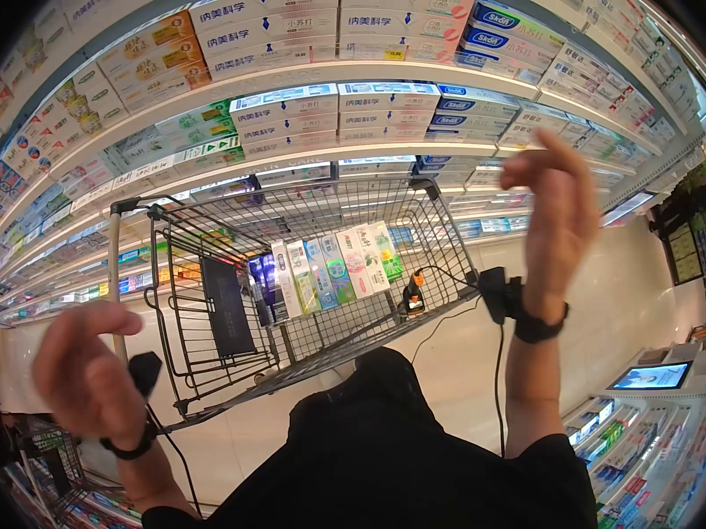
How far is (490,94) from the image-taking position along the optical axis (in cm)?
50.1

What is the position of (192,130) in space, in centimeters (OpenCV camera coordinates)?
(-36.5, -31.0, 48.5)

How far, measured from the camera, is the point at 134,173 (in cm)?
50.7

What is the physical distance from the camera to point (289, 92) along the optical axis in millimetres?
453

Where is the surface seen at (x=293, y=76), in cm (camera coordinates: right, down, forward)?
(-10.2, -32.1, 37.4)

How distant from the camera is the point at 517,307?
0.756ft

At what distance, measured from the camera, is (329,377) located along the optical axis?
3.858 ft

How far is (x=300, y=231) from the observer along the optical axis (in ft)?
2.810

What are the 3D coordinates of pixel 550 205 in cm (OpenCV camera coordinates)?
(12.6, -3.9, 13.8)

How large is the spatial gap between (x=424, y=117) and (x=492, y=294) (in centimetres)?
48.1

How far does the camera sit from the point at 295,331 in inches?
34.44

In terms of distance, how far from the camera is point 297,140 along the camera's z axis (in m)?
0.567

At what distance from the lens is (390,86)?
471 mm

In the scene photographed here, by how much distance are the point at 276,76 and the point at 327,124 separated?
0.189 metres

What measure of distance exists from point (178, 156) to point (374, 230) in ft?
2.016
